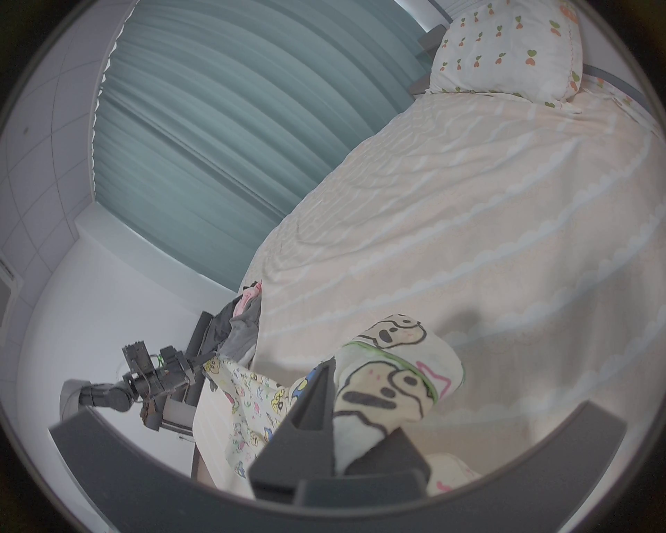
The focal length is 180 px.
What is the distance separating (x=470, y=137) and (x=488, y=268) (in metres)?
0.297

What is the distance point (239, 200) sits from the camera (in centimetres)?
139.3

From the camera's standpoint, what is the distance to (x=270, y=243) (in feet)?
3.827

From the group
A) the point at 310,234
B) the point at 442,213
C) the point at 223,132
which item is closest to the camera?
the point at 442,213

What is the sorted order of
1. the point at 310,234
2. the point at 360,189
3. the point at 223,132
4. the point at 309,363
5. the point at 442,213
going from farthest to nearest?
the point at 223,132
the point at 310,234
the point at 360,189
the point at 309,363
the point at 442,213

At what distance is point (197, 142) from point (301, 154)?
2.802 ft

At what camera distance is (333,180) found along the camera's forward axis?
0.838m

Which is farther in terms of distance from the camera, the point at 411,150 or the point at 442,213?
the point at 411,150

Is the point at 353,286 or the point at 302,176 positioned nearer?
the point at 353,286

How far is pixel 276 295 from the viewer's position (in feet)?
1.888

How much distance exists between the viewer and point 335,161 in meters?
1.177

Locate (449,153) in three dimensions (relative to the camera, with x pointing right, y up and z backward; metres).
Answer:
(0.235, 0.228, -0.284)

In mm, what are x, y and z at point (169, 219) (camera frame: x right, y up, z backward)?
(-1795, 515, -1510)

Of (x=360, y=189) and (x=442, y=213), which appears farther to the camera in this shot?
(x=360, y=189)

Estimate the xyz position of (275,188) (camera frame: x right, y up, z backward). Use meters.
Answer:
(-0.459, 0.626, -1.340)

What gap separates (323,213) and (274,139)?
872 mm

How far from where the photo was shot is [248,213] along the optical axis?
4.903 ft

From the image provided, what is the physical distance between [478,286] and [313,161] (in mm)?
1316

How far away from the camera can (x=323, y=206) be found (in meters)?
0.711

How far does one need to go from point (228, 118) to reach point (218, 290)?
7.082 feet

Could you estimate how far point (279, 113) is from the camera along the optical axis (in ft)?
3.056

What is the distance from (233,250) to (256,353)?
1.675 metres

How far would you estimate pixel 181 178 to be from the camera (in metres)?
1.207
